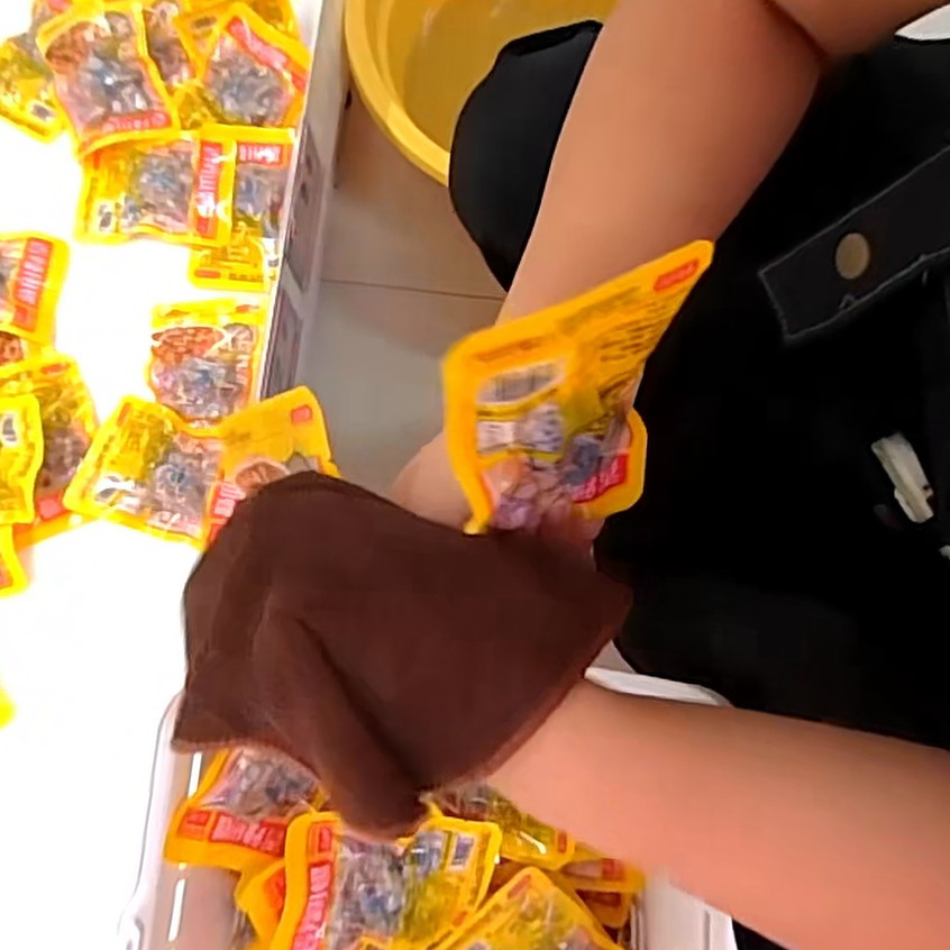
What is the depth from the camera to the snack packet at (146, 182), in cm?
58.1
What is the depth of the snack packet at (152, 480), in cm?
53.3
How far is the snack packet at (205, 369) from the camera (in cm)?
55.9
